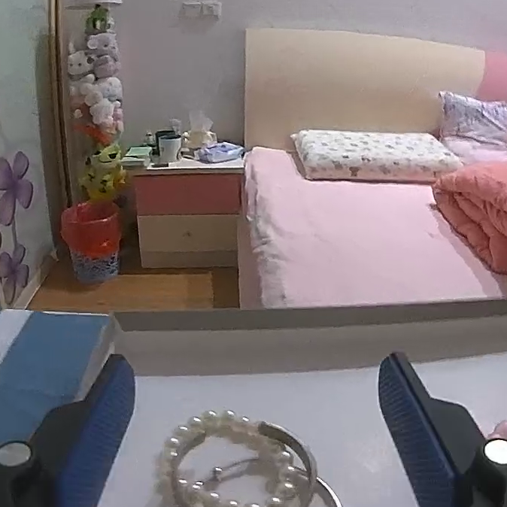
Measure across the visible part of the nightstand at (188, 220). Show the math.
Real size ≈ 45.6 cm
Opposite edges: (188, 159), (188, 267)
Size in pixels = 267 − 159 = 108 px
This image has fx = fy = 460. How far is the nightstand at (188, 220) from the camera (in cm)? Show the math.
Distance from the camera = focal length × real size ÷ size in pixels = 460 × 45.6 ÷ 108 = 194.2 cm
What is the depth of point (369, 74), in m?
1.95
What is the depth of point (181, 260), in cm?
194.7
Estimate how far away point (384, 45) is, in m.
1.91
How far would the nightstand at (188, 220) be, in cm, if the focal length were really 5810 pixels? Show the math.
Distance from the camera = focal length × real size ÷ size in pixels = 5810 × 45.6 ÷ 108 = 2453.1 cm
